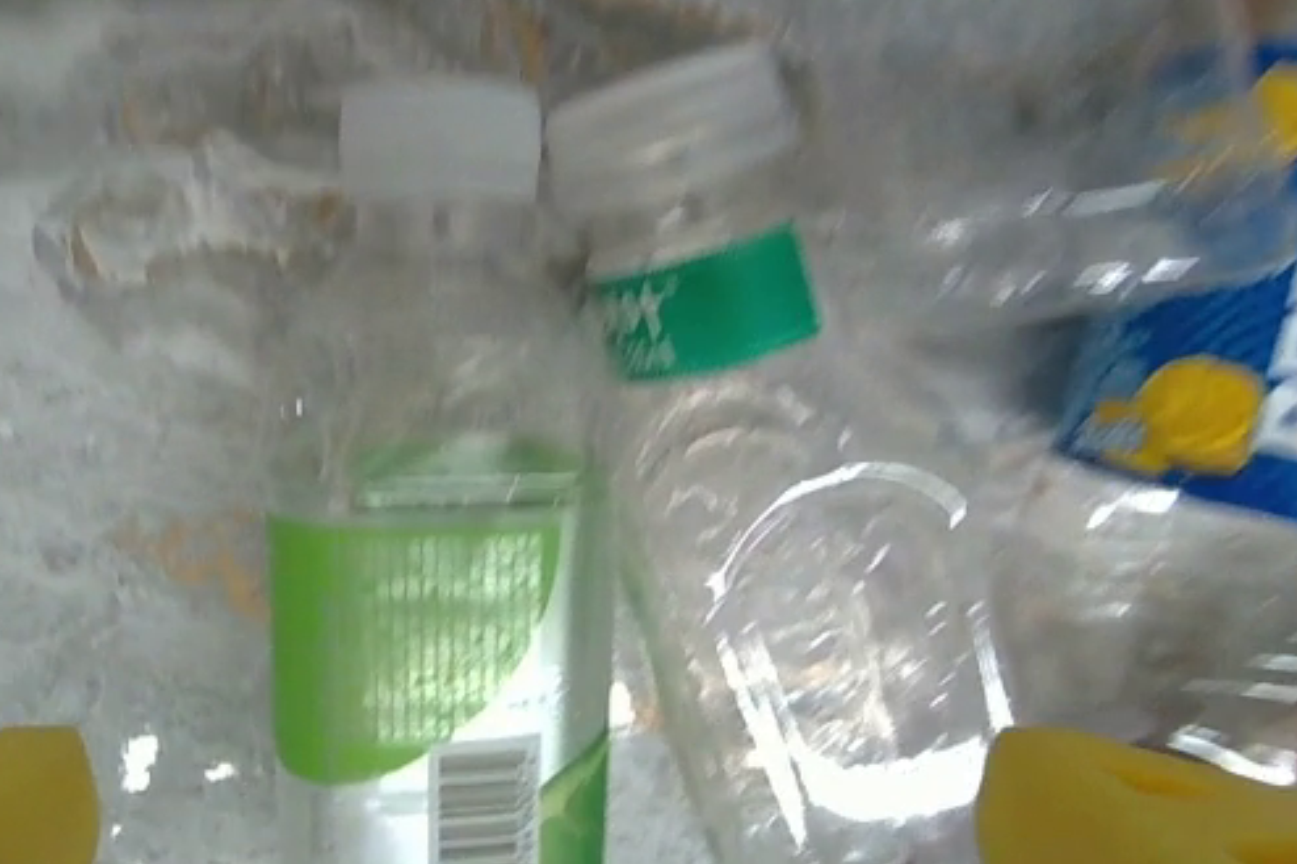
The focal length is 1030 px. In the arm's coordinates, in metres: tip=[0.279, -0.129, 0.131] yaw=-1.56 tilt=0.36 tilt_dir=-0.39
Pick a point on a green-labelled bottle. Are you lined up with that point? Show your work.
Green-labelled bottle: pixel (434, 739)
Spot straight below the gripper: (475, 593)
Gap right in the picture ≈ -0.006 m
Gap up in the picture ≈ -0.022 m
Picture right, in the arm's axes = (cos(yaw), sin(yaw)) = (cos(-1.56), sin(-1.56)) = (0.011, -1.000)
Picture up, in the arm's axes = (-sin(yaw), cos(yaw)) = (1.000, 0.011)
Move = gap right · picture right + gap up · picture up = -0.006 · (0.011, -1.000) + (-0.022) · (1.000, 0.011) = (-0.022, 0.006) m
Goal = tip + move = (0.279, -0.129) + (-0.022, 0.006) = (0.257, -0.123) m
Length of the move = √((-0.022)² + 0.006²) = 0.023 m
Lined up (within 0.02 m)? 0.023 ≥ 0.02, so no
